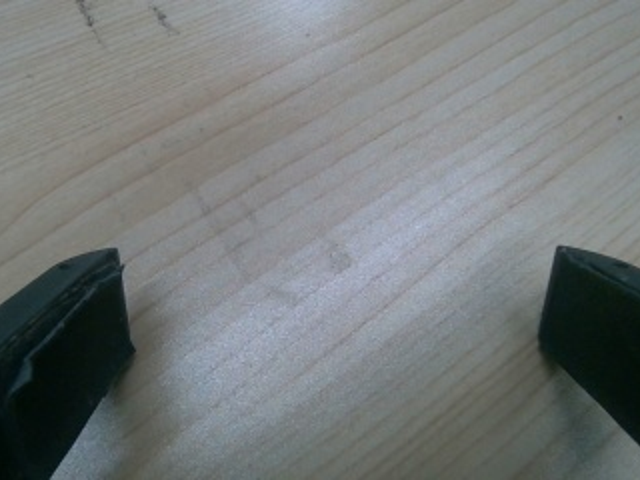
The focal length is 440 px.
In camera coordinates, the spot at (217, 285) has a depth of 105 millimeters.
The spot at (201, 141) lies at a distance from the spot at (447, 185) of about 69 millimeters.
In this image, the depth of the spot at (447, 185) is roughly 120 millimeters.
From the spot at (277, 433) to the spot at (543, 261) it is 77 millimeters.
